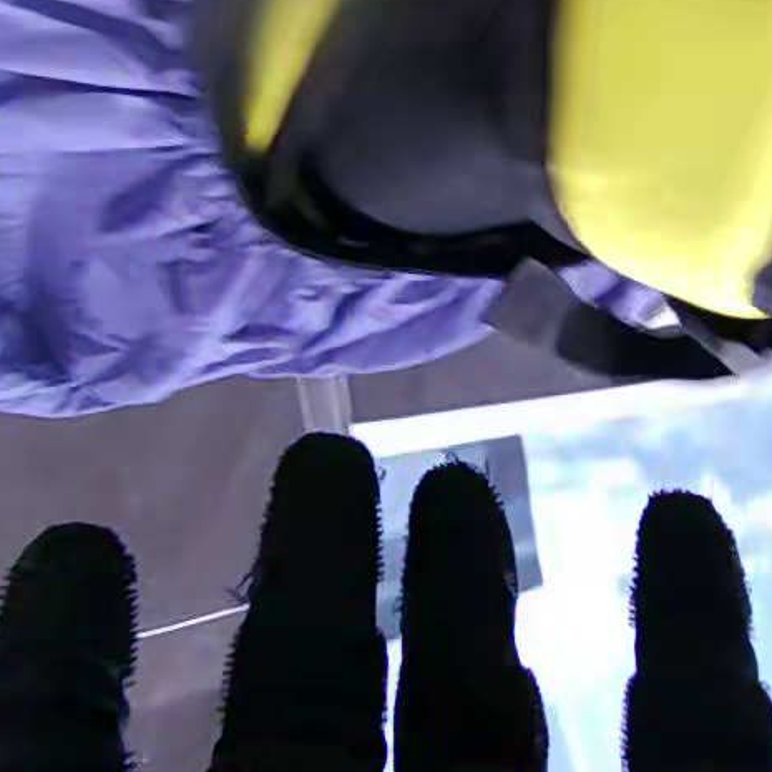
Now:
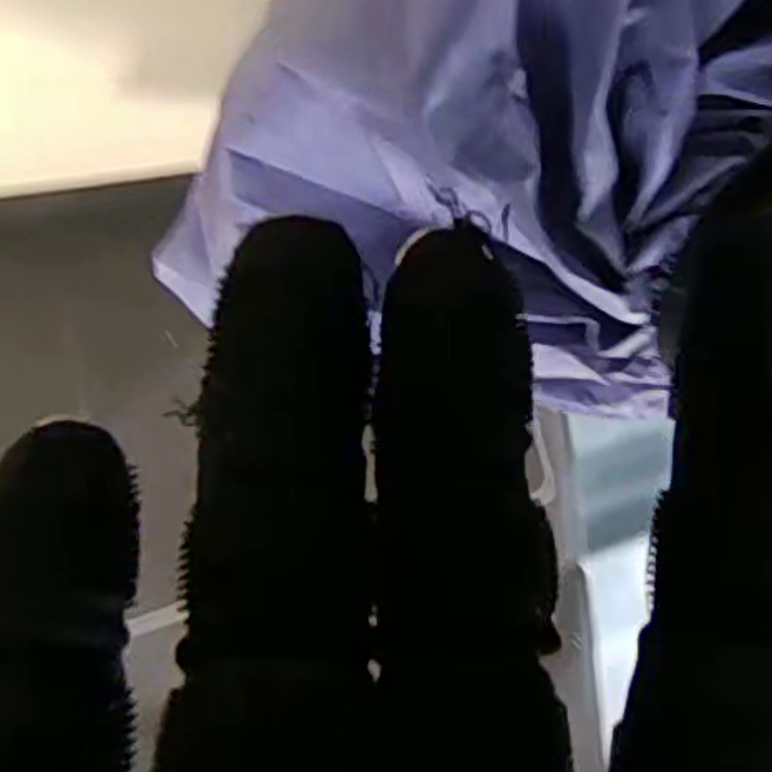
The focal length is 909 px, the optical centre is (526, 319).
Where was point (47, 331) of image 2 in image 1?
out of view
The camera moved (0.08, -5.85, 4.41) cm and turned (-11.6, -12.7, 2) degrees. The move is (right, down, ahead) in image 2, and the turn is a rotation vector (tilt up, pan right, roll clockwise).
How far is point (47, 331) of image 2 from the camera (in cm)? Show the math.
In image 1: out of view, so can't triangulate
Depth: about 45.1 cm
